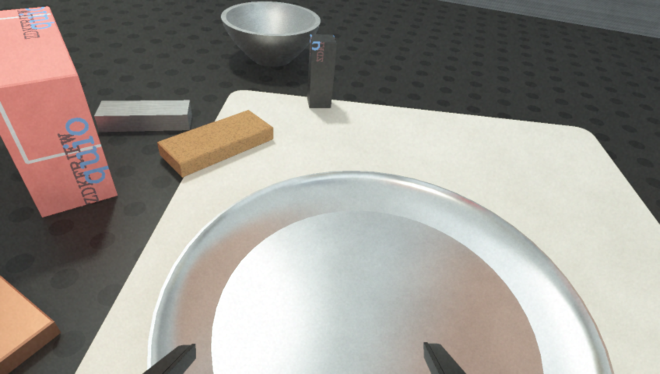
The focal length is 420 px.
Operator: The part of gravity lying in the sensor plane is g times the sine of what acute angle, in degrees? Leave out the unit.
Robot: 50
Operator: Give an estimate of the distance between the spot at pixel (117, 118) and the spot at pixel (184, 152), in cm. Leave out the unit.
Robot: 7
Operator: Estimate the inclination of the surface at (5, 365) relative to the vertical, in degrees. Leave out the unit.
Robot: 0
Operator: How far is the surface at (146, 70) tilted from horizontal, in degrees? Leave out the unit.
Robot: 0
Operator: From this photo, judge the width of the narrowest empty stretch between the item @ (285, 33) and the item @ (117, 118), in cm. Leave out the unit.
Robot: 9
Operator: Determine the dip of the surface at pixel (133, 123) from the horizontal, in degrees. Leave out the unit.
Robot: 90
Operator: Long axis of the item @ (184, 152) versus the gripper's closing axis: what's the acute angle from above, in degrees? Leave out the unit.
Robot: 44
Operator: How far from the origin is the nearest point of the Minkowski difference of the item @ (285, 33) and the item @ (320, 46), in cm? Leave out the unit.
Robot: 5
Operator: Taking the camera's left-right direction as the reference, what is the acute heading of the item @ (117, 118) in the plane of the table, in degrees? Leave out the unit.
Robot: 9
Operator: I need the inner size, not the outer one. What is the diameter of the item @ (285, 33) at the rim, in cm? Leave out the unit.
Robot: 9
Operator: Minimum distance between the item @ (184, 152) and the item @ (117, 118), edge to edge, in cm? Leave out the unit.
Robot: 2
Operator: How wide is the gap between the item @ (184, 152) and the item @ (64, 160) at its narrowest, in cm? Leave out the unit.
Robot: 3
